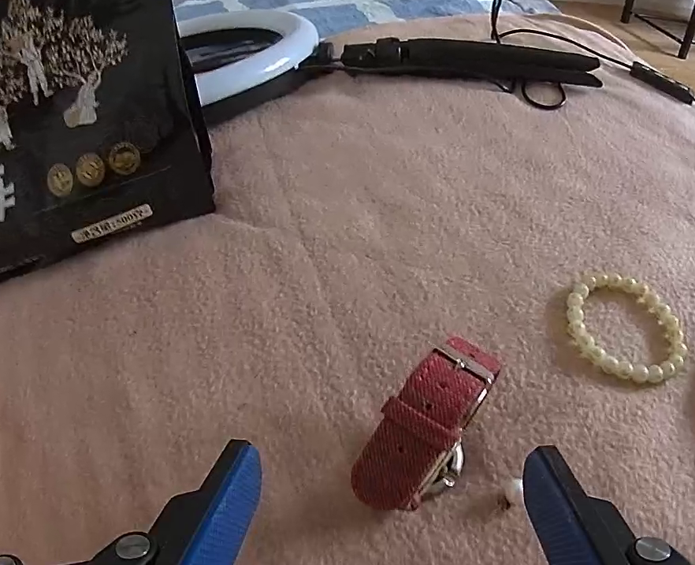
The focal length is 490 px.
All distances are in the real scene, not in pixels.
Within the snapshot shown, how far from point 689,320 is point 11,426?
0.328 m

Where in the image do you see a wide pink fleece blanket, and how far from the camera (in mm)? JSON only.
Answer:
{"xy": [385, 269], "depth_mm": 225}

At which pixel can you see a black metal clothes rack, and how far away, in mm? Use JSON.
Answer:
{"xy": [693, 21], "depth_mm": 1171}

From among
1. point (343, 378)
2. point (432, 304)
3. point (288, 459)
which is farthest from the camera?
point (432, 304)

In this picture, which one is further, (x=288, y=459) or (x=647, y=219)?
(x=647, y=219)

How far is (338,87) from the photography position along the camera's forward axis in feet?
1.141

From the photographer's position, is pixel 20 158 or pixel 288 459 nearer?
pixel 288 459

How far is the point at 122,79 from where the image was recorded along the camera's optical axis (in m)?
0.201

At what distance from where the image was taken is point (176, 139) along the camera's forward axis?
0.221 meters

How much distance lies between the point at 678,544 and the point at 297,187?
25.4 cm

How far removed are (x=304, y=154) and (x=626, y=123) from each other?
0.246 m

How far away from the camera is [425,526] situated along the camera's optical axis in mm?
147

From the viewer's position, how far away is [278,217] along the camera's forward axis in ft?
0.828

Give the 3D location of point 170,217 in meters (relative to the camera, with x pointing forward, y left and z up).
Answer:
(0.249, 0.095, 0.036)

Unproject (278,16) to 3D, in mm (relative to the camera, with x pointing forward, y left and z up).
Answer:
(418, 70, 257)

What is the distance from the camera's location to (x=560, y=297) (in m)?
0.208

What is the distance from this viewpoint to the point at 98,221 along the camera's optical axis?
23.2cm

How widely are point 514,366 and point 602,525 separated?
119mm

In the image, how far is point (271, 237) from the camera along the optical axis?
0.243 m
